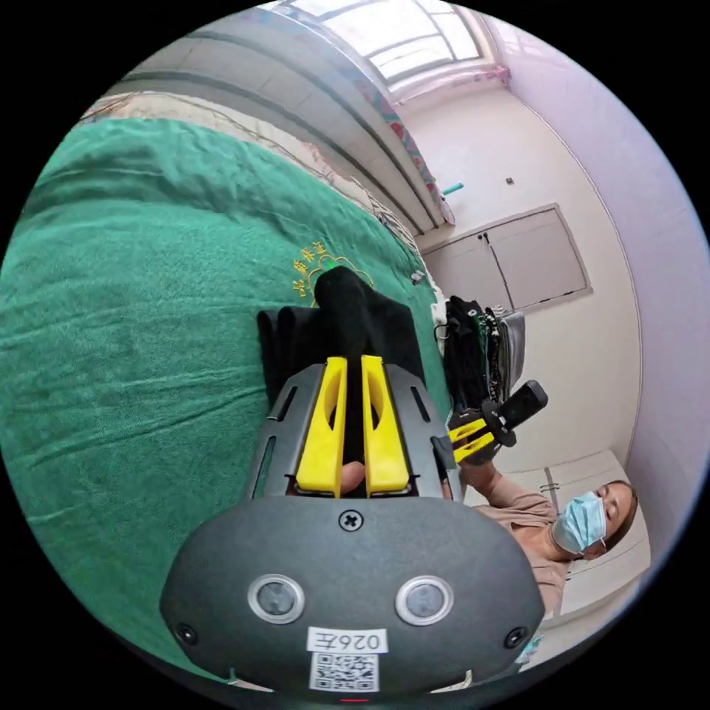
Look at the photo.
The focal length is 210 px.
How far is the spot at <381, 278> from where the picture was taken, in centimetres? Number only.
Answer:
51.4
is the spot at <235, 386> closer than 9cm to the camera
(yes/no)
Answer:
No.
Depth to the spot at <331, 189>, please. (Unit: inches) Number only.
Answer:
15.9
